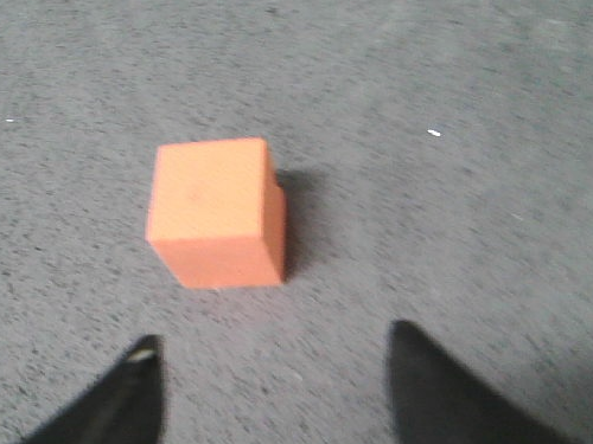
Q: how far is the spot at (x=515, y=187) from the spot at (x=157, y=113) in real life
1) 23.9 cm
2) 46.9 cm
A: 1
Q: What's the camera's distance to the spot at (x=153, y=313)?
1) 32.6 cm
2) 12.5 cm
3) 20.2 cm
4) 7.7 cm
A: 1
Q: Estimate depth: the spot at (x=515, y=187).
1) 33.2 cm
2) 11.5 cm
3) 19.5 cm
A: 1
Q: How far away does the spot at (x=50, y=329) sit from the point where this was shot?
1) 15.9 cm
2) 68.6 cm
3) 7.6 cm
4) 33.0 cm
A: 4
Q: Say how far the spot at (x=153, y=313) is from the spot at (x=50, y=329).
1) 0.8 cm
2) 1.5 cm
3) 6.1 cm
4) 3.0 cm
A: 3
